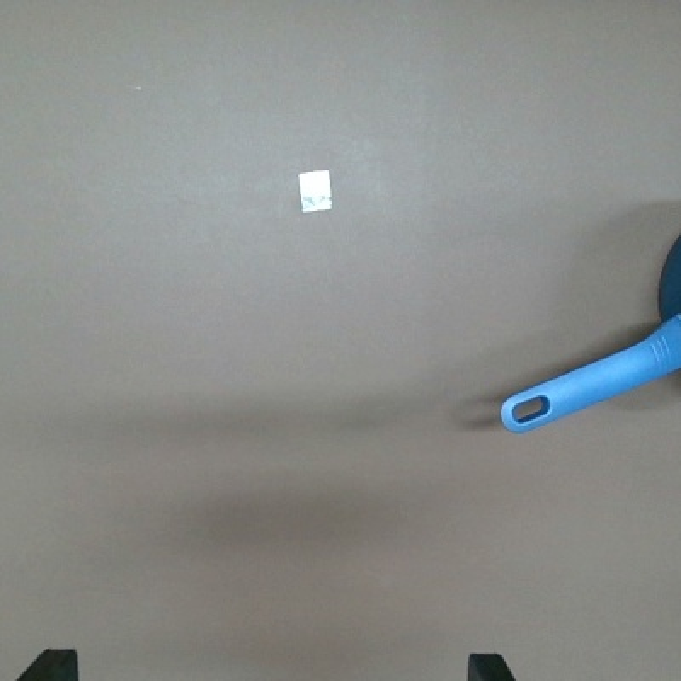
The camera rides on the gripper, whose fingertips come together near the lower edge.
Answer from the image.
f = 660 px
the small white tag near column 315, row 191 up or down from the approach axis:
up
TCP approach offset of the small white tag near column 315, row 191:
39.2 cm
